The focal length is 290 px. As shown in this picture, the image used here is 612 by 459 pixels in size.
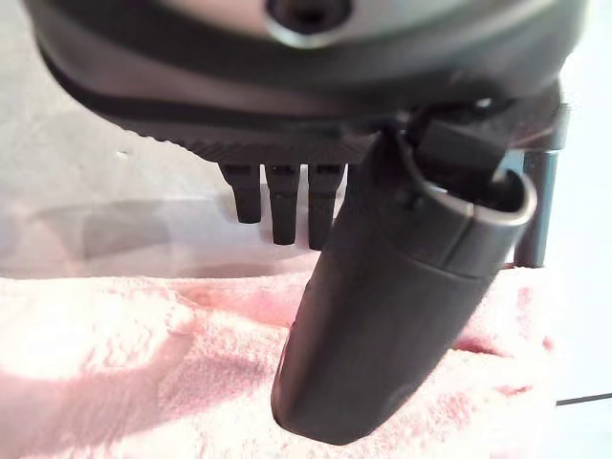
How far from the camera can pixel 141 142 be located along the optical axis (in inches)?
5.78

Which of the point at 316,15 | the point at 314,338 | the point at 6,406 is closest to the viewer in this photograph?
the point at 316,15

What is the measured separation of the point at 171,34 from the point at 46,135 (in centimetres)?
14.6

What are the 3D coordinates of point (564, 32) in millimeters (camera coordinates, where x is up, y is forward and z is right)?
(33, 45, 42)

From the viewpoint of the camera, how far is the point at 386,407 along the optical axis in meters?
0.07

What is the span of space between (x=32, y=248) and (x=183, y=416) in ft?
0.41

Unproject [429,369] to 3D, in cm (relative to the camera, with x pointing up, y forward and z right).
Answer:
(-2.9, 6.4, 2.7)

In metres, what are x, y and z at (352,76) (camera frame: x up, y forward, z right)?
(0.028, 0.050, 0.008)

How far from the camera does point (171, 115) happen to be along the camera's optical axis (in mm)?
60

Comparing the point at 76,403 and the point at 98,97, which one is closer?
the point at 98,97

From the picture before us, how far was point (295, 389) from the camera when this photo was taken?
0.262 ft

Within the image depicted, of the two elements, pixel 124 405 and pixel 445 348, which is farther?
pixel 124 405

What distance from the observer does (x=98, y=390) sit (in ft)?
0.45

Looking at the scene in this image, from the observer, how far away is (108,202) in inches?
6.15

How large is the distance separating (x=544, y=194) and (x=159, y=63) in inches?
6.32

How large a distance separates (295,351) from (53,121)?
162 mm

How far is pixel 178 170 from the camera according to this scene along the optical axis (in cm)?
15.4

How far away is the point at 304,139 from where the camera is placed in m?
0.06

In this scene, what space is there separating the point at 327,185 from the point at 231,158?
0.07 meters

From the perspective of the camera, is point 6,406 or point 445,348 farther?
point 6,406

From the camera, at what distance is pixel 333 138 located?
6.3 centimetres

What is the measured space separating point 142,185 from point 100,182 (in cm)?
2.1

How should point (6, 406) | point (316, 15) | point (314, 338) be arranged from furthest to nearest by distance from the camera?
point (6, 406)
point (314, 338)
point (316, 15)
